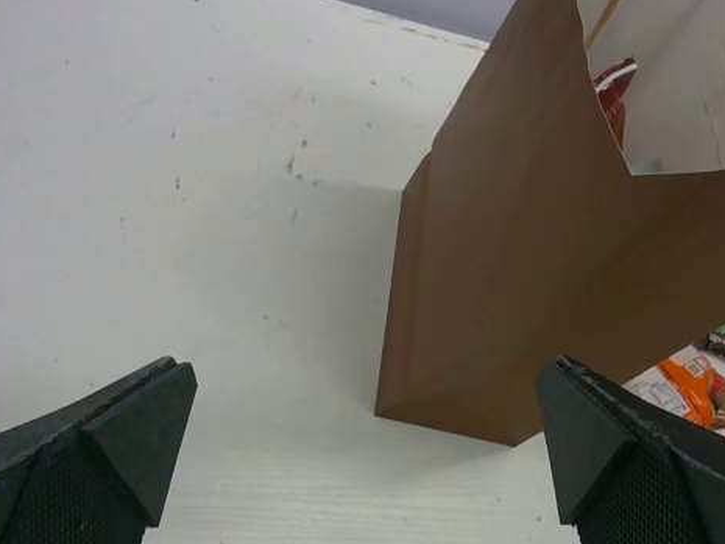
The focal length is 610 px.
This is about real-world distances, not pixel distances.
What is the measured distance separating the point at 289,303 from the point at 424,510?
0.573 ft

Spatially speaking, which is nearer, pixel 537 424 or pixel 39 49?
pixel 537 424

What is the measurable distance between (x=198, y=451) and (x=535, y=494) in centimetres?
23.9

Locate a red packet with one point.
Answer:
(615, 95)

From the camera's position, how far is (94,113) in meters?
0.48

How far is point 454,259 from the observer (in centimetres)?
34.9

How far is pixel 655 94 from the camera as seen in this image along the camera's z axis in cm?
38.9

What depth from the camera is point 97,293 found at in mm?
412

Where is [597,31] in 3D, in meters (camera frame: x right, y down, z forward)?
(0.144, -0.147, 0.370)

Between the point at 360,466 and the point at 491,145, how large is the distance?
0.736ft

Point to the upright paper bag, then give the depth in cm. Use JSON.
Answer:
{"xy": [538, 279], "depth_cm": 27.3}

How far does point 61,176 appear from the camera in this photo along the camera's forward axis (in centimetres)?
44.8

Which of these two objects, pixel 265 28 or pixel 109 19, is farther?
pixel 265 28

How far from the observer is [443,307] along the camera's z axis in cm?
34.4

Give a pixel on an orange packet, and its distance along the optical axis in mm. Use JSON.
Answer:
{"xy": [694, 393], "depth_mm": 452}

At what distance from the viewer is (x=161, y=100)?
509 mm

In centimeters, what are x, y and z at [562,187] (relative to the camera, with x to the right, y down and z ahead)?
(8.3, -3.5, 25.1)

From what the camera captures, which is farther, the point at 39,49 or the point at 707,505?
the point at 39,49

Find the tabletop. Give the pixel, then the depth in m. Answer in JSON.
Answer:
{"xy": [166, 201], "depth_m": 0.463}

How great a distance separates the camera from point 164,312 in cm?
41.9

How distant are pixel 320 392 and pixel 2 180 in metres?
0.27
